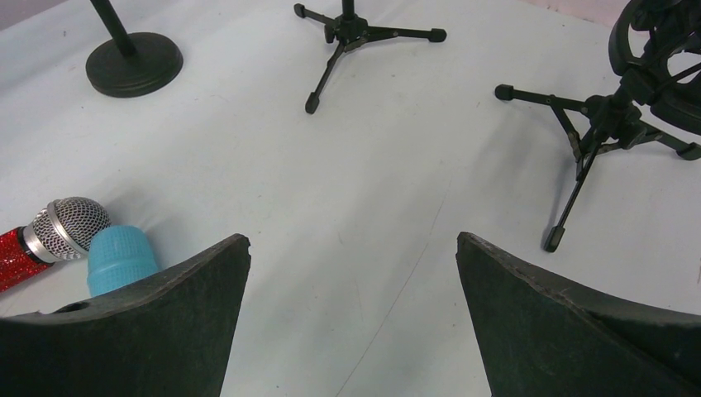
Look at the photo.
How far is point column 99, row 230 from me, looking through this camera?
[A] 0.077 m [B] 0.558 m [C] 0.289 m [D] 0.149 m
[C]

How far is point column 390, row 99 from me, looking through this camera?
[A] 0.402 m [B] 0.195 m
[A]

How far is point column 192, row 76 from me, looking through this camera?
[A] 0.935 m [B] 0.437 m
[B]

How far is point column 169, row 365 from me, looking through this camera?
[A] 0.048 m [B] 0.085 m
[B]

